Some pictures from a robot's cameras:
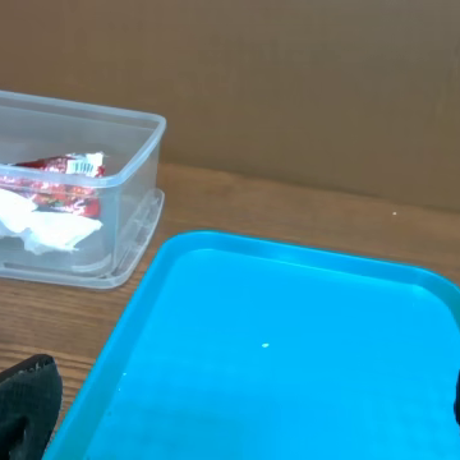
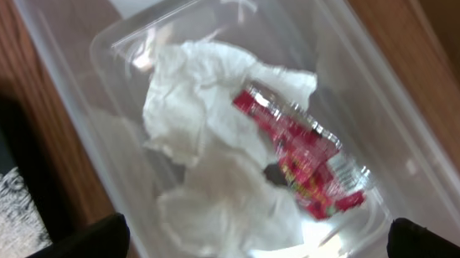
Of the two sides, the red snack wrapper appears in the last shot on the right.
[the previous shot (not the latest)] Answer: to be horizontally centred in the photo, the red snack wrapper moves right.
